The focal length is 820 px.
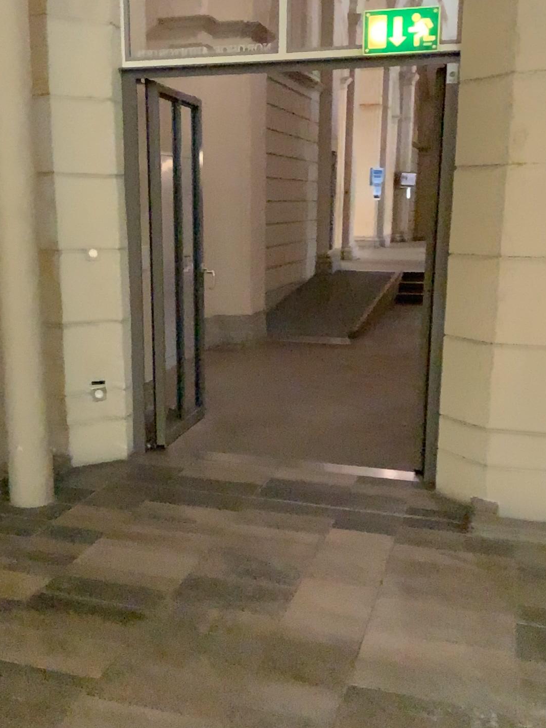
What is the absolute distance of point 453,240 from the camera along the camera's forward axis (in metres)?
4.01

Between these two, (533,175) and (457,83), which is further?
(457,83)

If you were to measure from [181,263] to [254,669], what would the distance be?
2860 millimetres

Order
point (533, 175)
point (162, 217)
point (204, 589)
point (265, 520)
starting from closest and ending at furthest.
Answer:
point (204, 589) → point (533, 175) → point (265, 520) → point (162, 217)

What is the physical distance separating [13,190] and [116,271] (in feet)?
2.86

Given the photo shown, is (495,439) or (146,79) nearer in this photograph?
(495,439)

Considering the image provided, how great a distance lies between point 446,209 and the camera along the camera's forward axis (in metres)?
4.06

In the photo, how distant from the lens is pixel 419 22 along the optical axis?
4.07 metres

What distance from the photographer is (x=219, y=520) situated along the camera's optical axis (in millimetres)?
3855

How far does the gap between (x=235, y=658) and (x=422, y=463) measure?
199 cm

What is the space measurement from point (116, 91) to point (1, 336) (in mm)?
1437

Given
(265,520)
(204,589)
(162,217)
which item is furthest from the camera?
(162,217)

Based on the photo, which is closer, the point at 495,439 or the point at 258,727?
the point at 258,727

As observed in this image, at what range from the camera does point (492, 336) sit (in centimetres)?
382

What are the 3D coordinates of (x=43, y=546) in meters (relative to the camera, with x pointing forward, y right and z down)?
(3.51, -1.00, 0.80)

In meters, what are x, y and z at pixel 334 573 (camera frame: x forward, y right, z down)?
(3.31, 0.25, 0.85)

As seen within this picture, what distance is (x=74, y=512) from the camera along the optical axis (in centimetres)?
392

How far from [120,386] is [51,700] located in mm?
2315

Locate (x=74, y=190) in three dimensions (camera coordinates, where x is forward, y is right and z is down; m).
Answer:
(4.35, -1.06, -0.93)

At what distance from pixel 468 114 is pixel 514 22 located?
0.43 m

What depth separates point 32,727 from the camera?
2294mm

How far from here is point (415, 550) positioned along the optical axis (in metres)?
3.54

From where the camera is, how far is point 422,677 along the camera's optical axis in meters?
2.58
